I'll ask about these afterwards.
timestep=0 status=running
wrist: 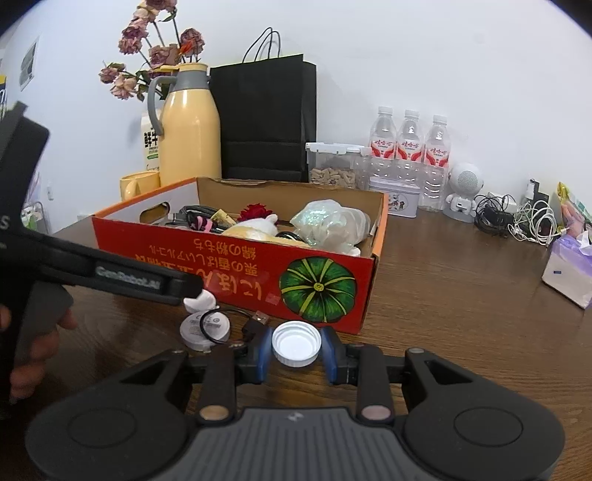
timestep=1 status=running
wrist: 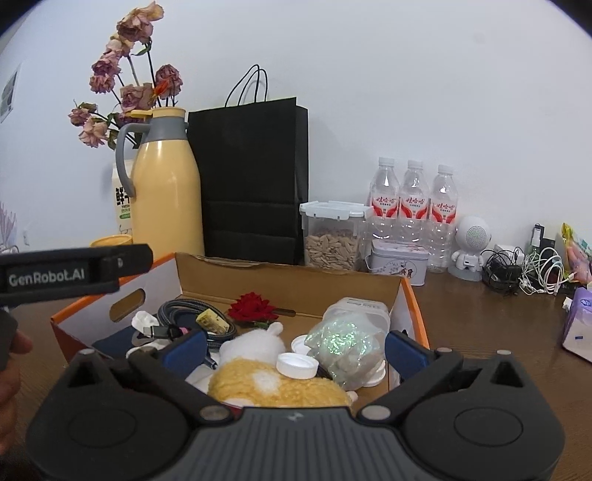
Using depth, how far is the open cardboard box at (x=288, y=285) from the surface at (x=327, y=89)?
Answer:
17.4 in
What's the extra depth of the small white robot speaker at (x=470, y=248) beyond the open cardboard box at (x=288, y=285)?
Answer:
5.4 in
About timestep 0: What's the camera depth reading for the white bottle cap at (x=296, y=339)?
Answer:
5.0 in
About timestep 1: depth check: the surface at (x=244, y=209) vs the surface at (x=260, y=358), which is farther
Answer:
The surface at (x=244, y=209)
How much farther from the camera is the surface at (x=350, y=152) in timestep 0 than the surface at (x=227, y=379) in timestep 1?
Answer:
12.4 in
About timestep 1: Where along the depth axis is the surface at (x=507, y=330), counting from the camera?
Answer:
12.2 in
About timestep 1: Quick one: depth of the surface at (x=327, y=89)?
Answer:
19.8 in
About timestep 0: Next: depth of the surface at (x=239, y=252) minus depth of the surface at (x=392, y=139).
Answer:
-13.0 in
